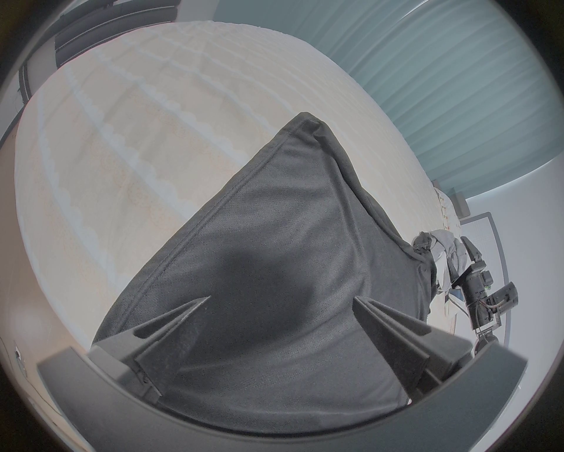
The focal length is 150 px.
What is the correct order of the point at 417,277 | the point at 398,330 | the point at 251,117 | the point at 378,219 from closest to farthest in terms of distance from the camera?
the point at 398,330 → the point at 251,117 → the point at 378,219 → the point at 417,277

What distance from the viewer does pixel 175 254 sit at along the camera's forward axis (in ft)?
0.334

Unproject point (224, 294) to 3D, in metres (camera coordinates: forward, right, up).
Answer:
(0.111, -0.045, -0.054)

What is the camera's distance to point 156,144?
0.373 ft

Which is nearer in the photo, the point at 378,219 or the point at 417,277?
the point at 378,219

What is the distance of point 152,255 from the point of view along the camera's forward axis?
96 mm

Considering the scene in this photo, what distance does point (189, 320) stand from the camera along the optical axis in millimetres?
67

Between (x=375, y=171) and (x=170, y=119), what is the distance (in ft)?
1.280

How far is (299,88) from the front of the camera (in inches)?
10.40

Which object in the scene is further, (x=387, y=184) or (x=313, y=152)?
(x=387, y=184)

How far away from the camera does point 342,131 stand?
11.31 inches

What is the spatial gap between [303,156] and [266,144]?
52 millimetres

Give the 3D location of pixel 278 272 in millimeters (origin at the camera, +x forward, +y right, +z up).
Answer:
(137, -3, -42)

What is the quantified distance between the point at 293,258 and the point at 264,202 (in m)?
0.062

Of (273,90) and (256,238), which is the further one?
(273,90)

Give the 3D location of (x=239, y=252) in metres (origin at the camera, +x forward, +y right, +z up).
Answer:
(0.126, -0.036, -0.022)

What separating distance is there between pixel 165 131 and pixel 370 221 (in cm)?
30.3

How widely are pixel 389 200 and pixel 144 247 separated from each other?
423 mm

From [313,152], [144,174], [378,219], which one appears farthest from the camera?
[378,219]

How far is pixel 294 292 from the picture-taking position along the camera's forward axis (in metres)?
0.138

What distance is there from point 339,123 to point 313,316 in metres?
0.374

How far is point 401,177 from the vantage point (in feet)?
1.394

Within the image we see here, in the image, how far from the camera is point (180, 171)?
122 mm
